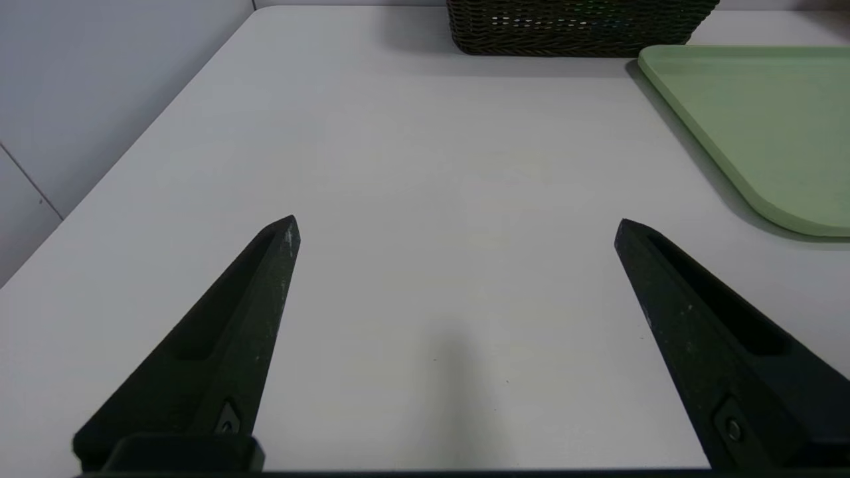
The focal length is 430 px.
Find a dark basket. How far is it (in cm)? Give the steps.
Location: (500, 27)
Edges: (451, 28), (695, 28)
Span in pixels = 695 − 451 = 244 px
Real span ≈ 23.7 cm
Distance = focal length × real span ÷ span in pixels = 430 × 23.7 ÷ 244 = 41.8 cm
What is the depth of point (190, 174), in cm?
29.2
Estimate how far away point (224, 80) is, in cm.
39.7
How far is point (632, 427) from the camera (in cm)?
17.0
